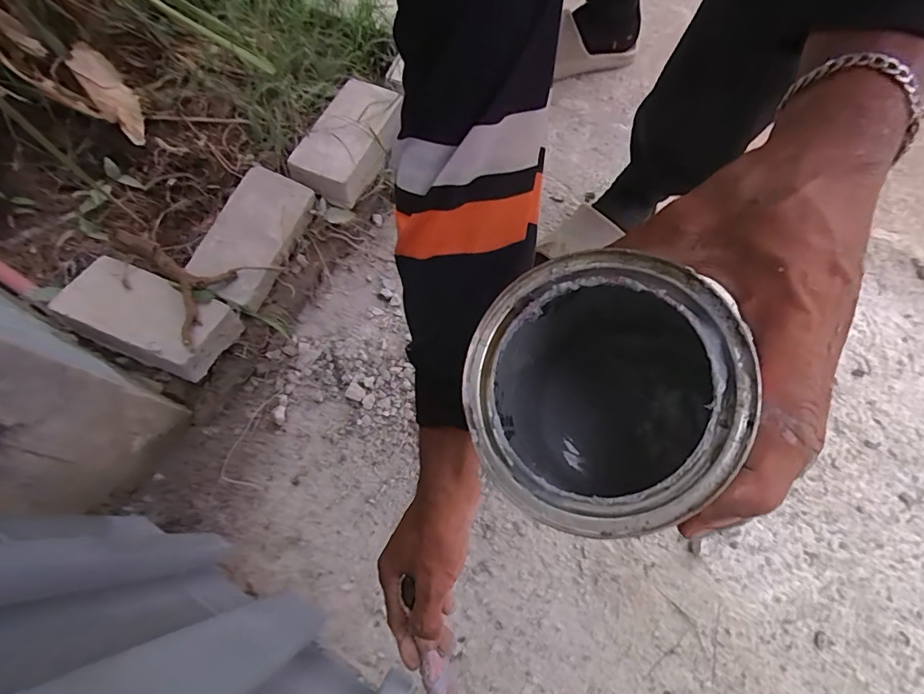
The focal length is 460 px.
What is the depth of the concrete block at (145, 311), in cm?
55.3
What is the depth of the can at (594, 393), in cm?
21.5
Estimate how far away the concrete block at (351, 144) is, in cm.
65.2
